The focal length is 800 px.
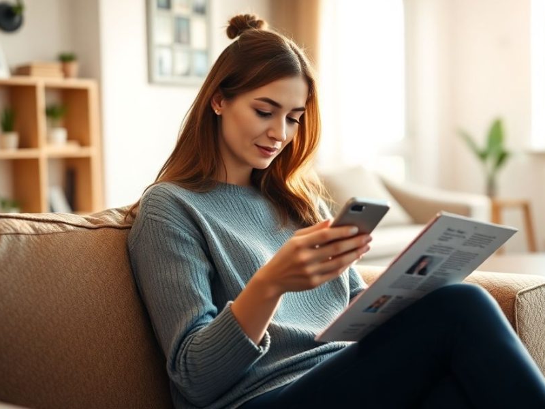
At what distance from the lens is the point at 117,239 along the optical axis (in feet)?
4.58

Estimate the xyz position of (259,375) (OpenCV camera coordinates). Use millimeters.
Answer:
(-21, 277, 1294)

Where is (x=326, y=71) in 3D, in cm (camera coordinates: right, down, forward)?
(36, -88, 528)

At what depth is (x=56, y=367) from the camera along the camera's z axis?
1212mm

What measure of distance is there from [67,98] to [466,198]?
86.7 inches

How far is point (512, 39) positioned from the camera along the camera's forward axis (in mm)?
5052

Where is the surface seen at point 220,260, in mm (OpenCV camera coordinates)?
(-86, 94, 1337)

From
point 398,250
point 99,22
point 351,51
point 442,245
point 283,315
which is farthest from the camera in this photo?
point 351,51

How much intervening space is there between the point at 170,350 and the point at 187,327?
0.05 metres

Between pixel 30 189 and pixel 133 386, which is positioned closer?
pixel 133 386

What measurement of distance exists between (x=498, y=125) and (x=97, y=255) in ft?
13.1

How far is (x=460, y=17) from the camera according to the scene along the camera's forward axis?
5.30m

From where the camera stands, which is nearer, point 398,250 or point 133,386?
point 133,386

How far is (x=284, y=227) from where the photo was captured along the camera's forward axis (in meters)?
1.56

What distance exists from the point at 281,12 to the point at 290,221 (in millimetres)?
4071

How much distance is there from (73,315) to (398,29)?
15.2ft

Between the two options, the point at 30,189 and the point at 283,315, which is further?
the point at 30,189

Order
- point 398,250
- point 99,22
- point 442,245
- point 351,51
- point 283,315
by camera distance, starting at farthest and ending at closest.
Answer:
point 351,51, point 99,22, point 398,250, point 283,315, point 442,245

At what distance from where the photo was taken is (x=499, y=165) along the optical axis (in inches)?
195

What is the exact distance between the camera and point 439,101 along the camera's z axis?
5389mm

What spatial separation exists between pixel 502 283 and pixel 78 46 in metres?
3.33

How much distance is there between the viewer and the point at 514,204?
15.8 feet

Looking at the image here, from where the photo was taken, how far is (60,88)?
4375 mm
